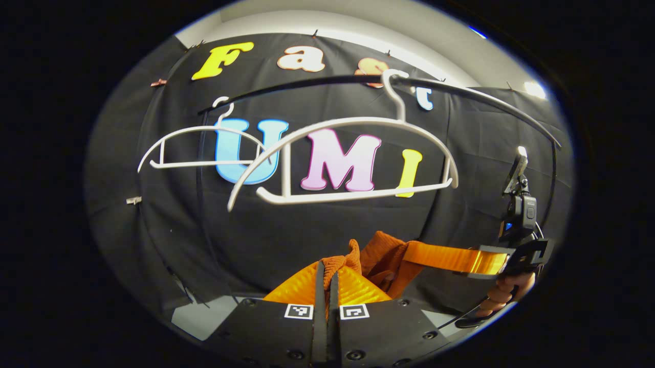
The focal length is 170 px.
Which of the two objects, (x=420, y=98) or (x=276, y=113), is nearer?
(x=276, y=113)

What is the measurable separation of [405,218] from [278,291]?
0.892 m

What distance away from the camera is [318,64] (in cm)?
58.1

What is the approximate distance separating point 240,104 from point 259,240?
699mm

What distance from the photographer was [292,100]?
61.0 centimetres

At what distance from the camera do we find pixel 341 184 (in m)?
0.724

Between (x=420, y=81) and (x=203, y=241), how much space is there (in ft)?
3.444

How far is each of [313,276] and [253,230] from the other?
64.2 cm

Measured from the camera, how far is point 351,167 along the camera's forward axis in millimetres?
720

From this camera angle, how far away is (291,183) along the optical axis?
68.5 cm

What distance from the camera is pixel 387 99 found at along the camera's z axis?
0.693 meters

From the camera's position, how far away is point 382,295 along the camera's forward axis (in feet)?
0.257

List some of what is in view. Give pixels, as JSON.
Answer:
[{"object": "bare white hanger", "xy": [353, 153]}, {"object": "orange garment", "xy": [381, 255]}]

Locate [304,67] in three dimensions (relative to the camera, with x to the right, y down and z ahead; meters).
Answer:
(-0.113, -0.653, 0.571)

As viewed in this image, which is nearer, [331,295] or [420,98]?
[331,295]

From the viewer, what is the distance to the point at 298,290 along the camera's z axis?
0.281 feet

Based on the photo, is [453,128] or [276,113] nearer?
[276,113]

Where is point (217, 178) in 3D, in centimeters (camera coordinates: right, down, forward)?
(-46.3, -4.3, 57.5)
